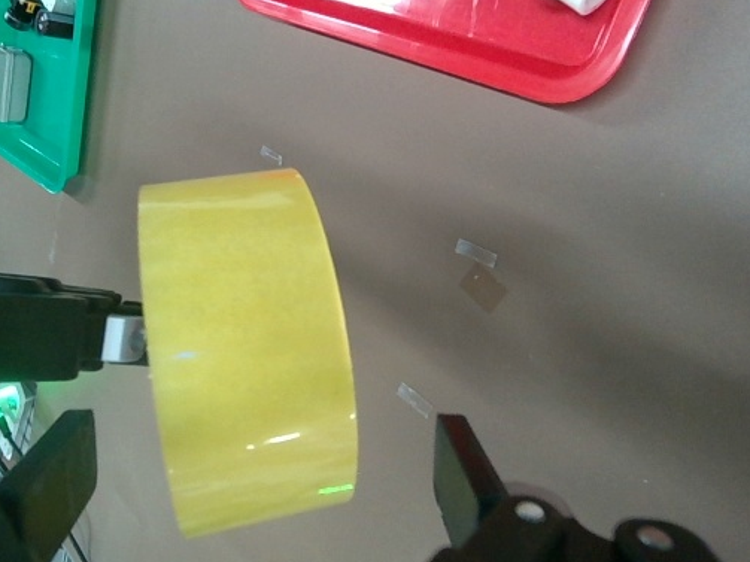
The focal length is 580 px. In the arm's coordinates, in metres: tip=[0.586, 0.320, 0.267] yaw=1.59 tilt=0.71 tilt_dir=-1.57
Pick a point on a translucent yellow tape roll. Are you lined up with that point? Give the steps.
Translucent yellow tape roll: at (251, 364)
Where the gripper would land if lowered straight down: (322, 400)
Offset right in the image ≈ -0.017 m
Offset up in the image ≈ 0.012 m
Image right, in the arm's axes = (cos(yaw), sin(yaw)) = (cos(1.59), sin(1.59)) = (-0.019, 1.000)
Image up, in the arm's axes = (-sin(yaw), cos(yaw)) = (-1.000, -0.019)
Move = offset right * image right + offset up * image up = -0.017 * (-0.019, 1.000) + 0.012 * (-1.000, -0.019) = (-0.012, -0.017) m
Goal = tip + move = (0.586, 0.320) + (-0.012, -0.017) = (0.574, 0.303) m
Distance to move = sqrt((-0.012)^2 + (-0.017)^2) = 0.021 m
Lined up (within 0.02 m)? 0.021 >= 0.02, so no
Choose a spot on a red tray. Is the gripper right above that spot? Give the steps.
Red tray: at (433, 5)
Where the gripper would land if lowered straight down: (322, 400)
Offset right in the image ≈ -0.096 m (measured in the arm's xy plane; from this camera angle, the point appears right of the landing spot)
Offset up in the image ≈ 0.184 m
Image right, in the arm's axes = (cos(yaw), sin(yaw)) = (cos(1.59), sin(1.59)) = (-0.019, 1.000)
Image up, in the arm's axes = (-sin(yaw), cos(yaw)) = (-1.000, -0.019)
Move = offset right * image right + offset up * image up = -0.096 * (-0.019, 1.000) + 0.184 * (-1.000, -0.019) = (-0.182, -0.099) m
Goal = tip + move = (0.586, 0.320) + (-0.182, -0.099) = (0.404, 0.221) m
Distance to move = sqrt((-0.182)^2 + (-0.099)^2) = 0.207 m
Lined up (within 0.02 m)? 0.207 >= 0.02, so no
